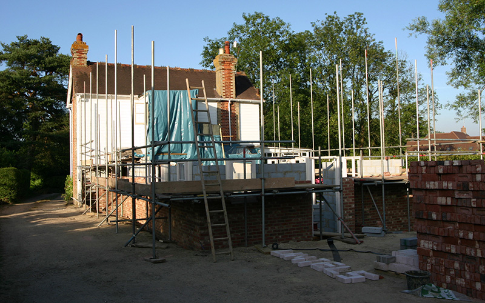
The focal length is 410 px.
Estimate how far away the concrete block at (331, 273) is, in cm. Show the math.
Endpoints: (324, 269), (337, 276)
Actual size ≈ 25.6 cm
Size in pixels = √((337 − 324)² + (276 − 269)²) = 15 px
Distance from the camera = focal length × actual size ÷ size in pixels = 410 × 25.6 ÷ 15 = 699.7 cm
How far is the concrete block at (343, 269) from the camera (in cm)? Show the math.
Endpoints: (333, 270), (351, 267)
Actual size ≈ 32.8 cm
Size in pixels = √((351 − 333)² + (270 − 267)²) = 18 px
Distance from the camera = focal length × actual size ÷ size in pixels = 410 × 32.8 ÷ 18 = 747.1 cm
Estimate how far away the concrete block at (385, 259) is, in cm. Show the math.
Endpoints: (376, 257), (395, 260)
Actual size ≈ 36.1 cm
Size in pixels = √((395 − 376)² + (260 − 257)²) = 19 px
Distance from the camera = focal length × actual size ÷ size in pixels = 410 × 36.1 ÷ 19 = 779.0 cm
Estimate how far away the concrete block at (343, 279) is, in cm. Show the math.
Endpoints: (335, 276), (351, 281)
Actual size ≈ 27.0 cm
Size in pixels = √((351 − 335)² + (281 − 276)²) = 17 px
Distance from the camera = focal length × actual size ÷ size in pixels = 410 × 27.0 ÷ 17 = 651.2 cm
